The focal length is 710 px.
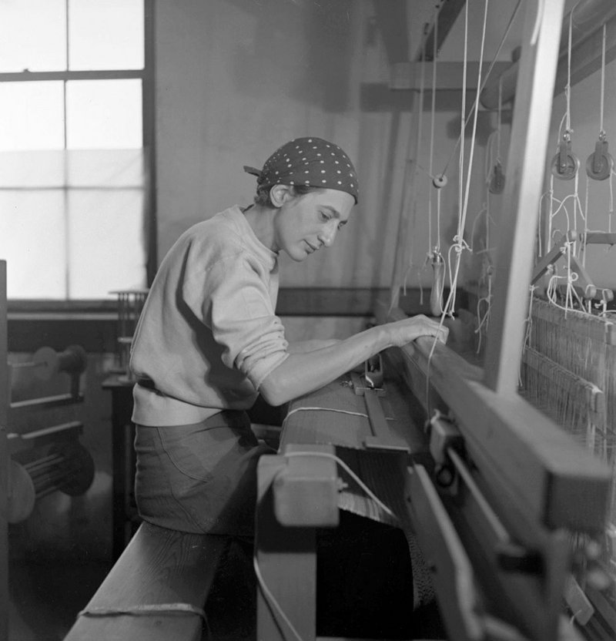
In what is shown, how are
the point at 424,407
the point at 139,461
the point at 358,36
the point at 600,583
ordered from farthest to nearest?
the point at 358,36 → the point at 139,461 → the point at 424,407 → the point at 600,583

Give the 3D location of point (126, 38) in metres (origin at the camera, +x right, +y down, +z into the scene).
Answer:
(-0.92, -1.43, 3.59)

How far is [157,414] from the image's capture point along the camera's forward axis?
168cm

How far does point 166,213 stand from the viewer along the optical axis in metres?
3.35

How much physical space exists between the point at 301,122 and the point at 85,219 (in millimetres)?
1247

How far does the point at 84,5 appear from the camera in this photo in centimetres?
363

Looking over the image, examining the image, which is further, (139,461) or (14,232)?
(14,232)

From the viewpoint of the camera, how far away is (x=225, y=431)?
1.73m

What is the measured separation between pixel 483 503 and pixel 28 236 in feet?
11.3

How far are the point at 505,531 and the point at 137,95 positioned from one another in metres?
3.32

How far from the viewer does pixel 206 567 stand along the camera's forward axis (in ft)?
4.90

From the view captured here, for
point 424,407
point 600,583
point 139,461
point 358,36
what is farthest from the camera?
point 358,36

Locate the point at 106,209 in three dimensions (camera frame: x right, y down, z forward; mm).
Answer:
(-1030, -565, 3613)

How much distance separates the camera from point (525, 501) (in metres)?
0.67

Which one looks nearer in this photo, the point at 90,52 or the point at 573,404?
the point at 573,404

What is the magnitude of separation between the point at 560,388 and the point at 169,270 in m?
0.89

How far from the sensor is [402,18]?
3.18 m

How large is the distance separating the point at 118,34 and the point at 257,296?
8.82 feet

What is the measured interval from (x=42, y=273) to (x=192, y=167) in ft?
3.42

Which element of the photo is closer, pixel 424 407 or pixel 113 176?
pixel 424 407

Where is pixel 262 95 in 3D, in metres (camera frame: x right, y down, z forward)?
(-0.21, -1.04, 3.28)

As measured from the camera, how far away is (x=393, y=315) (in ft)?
7.98

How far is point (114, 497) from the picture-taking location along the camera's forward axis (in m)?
3.21
